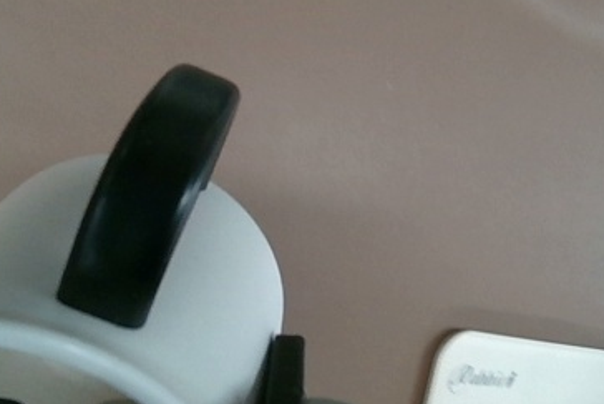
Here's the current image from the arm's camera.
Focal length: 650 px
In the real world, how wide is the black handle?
I'd put it at 1.6 cm.
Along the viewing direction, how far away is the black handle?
Somewhere near 10.9 cm.
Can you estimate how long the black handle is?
I'd say 4.9 cm.
